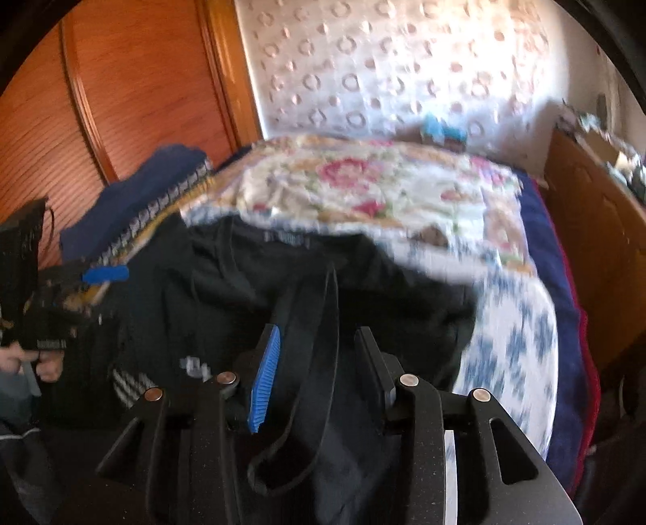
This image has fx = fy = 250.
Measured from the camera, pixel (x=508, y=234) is 60.7 cm away.
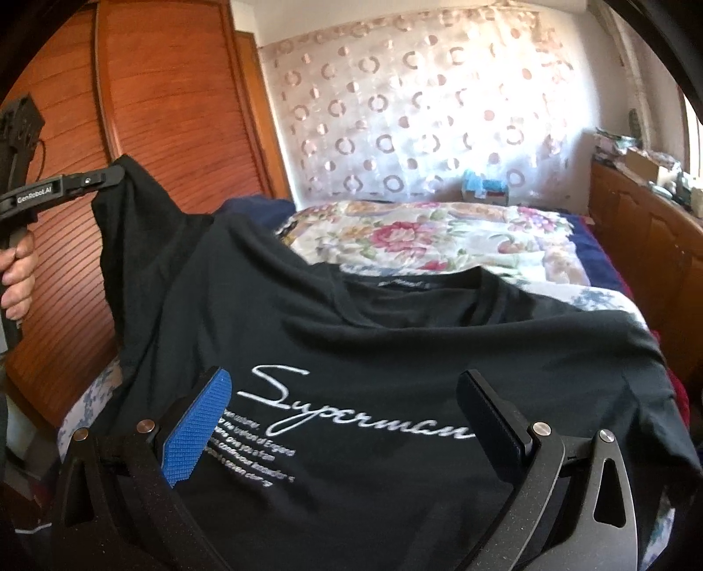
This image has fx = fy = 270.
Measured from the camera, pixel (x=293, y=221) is 40.1 cm away.
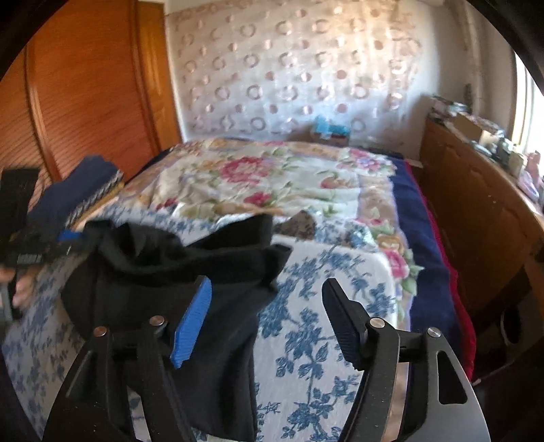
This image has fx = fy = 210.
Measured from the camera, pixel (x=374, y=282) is 20.1 cm away.
